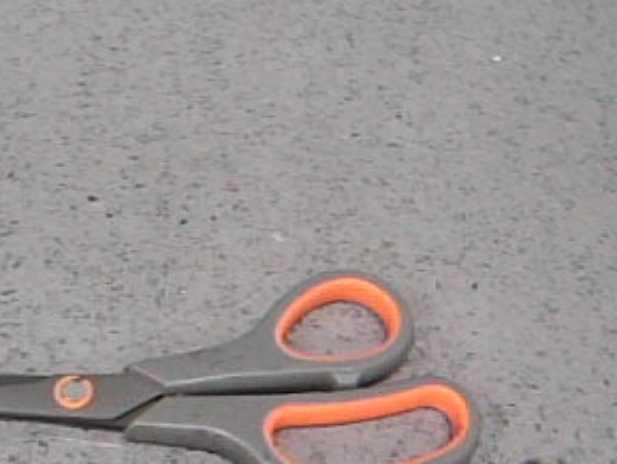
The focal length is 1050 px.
how far the spot at (413, 428) from the spot at (511, 379)
Give it in centimeters. A rough figure will do. 4 centimetres.
What is the depth value of the spot at (73, 362), in centimeters? A rough figure will do. 31 centimetres.
What depth does the camera see the spot at (35, 18) at, in centimeters? A rough figure will do. 40 centimetres.
what is distance of the spot at (240, 360) to the camera
Give it in centimeters. A rough figure will do. 31 centimetres.
Estimate how far the spot at (73, 362) lies from the spot at (475, 242) in the physical scene. Give it in centimeters. A rough figure will do. 15 centimetres.
Tell me if the spot at (511, 379) is beyond 15 centimetres from the camera. Yes.
